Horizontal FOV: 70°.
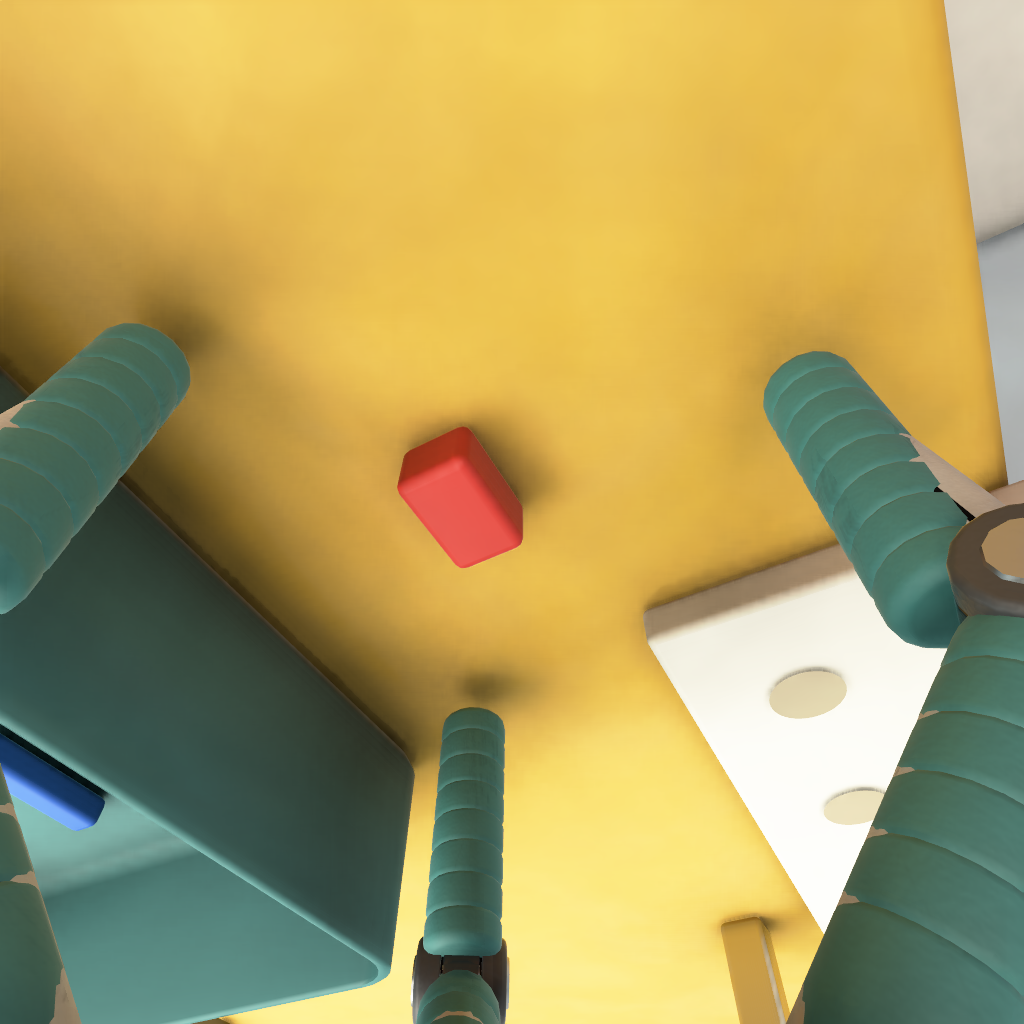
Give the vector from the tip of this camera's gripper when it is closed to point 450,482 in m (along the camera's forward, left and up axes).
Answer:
(-0.009, 0.004, 0.006)

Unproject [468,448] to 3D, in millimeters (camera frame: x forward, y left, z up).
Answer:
(122, 7, 11)

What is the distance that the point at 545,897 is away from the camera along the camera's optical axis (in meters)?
0.237

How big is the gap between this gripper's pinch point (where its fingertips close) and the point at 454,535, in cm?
0.5

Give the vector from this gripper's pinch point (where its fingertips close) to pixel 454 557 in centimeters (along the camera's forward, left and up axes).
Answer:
(0.1, 0.4, -0.7)

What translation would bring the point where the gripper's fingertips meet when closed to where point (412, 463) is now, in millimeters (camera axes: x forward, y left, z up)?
(-5, 11, 10)

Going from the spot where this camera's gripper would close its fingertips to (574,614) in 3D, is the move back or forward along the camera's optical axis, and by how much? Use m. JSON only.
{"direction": "forward", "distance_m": 0.027}

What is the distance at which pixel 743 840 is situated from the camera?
214 mm

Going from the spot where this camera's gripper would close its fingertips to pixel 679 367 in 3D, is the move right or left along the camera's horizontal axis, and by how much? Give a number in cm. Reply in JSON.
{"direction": "right", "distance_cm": 3.4}

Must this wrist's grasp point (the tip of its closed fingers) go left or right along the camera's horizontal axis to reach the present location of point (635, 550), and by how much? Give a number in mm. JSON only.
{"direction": "right", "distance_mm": 31}

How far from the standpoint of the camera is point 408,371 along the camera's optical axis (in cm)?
12.1

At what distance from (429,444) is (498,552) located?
2.3cm

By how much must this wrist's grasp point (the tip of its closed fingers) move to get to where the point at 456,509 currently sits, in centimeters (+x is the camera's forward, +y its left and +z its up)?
(-0.6, 0.3, 0.2)

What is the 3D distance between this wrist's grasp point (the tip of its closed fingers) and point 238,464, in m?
0.045

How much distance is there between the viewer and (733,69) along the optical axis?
94mm

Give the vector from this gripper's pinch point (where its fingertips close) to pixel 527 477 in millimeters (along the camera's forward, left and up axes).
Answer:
(5, -9, 8)

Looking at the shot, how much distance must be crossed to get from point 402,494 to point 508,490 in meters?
0.020

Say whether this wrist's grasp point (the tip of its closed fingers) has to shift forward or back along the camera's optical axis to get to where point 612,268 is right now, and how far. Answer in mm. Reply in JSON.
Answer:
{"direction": "back", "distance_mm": 19}

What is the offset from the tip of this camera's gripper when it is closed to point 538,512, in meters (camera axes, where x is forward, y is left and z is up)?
(0.010, -0.011, 0.001)

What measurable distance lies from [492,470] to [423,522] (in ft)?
0.049
